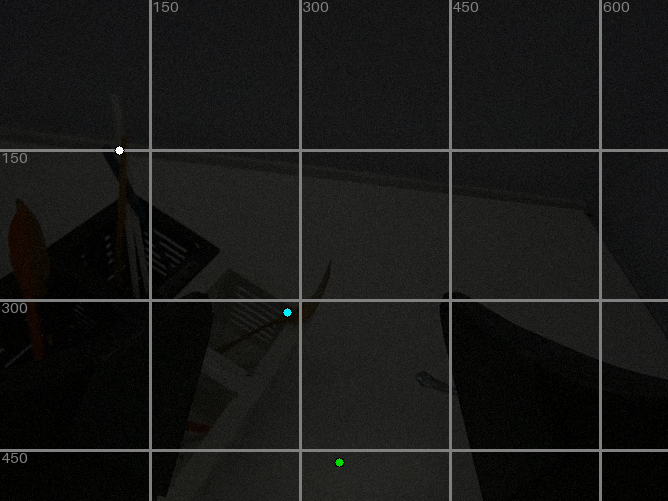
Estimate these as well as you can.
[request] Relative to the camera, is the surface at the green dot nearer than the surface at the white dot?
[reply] no
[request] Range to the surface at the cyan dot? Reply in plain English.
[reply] Roughly 0.390m from the viewpoint.
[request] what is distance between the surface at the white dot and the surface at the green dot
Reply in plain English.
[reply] 0.366m or so.
